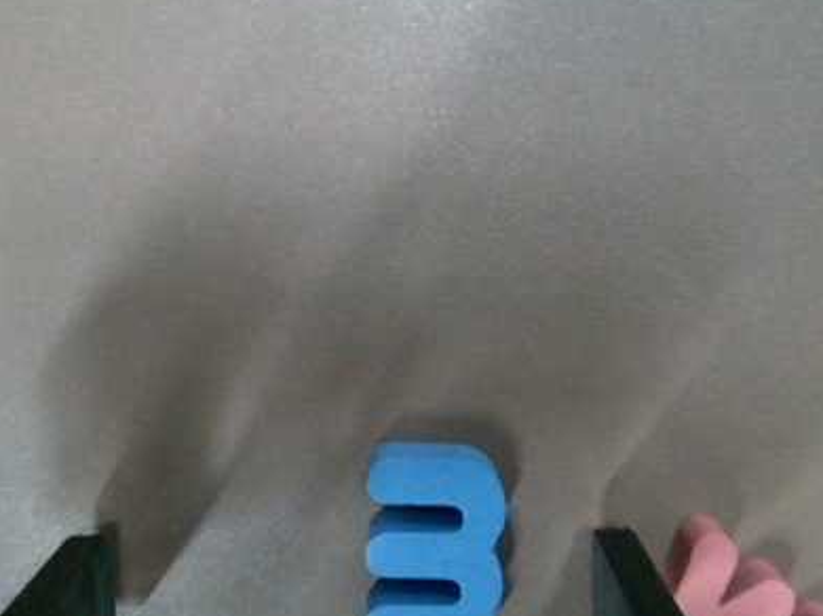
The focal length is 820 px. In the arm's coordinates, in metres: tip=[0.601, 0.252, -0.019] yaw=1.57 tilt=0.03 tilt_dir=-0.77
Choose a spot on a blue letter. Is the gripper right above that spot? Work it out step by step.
Blue letter: pixel (433, 551)
Spot straight below the gripper: (353, 543)
Offset right in the image: about 0.016 m
Offset up in the image: about 0.009 m
Image right, in the arm's axes = (cos(yaw), sin(yaw)) = (cos(1.57), sin(1.57)) = (0.001, 1.000)
Image up, in the arm's axes = (-sin(yaw), cos(yaw)) = (-1.000, 0.001)
Move = offset right * image right + offset up * image up = 0.016 * (0.001, 1.000) + 0.009 * (-1.000, 0.001) = (-0.009, 0.016) m
New position = tip + move = (0.601, 0.252) + (-0.009, 0.016) = (0.592, 0.268) m
Length of the move = sqrt((-0.009)^2 + 0.016^2) = 0.018 m
Lined up (within 0.02 m)? 0.018 < 0.02, so yes
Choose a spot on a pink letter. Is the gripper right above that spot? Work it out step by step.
Pink letter: pixel (750, 591)
Spot straight below the gripper: (353, 543)
Offset right in the image: about 0.071 m
Offset up in the image: about 0.001 m
Image right, in the arm's axes = (cos(yaw), sin(yaw)) = (cos(1.57), sin(1.57)) = (0.001, 1.000)
Image up, in the arm's axes = (-sin(yaw), cos(yaw)) = (-1.000, 0.001)
Move = offset right * image right + offset up * image up = 0.071 * (0.001, 1.000) + 0.001 * (-1.000, 0.001) = (-0.001, 0.071) m
New position = tip + move = (0.601, 0.252) + (-0.001, 0.071) = (0.600, 0.323) m
Length of the move = sqrt((-0.001)^2 + 0.071^2) = 0.071 m
Lined up (within 0.02 m)? 0.071 >= 0.02, so no
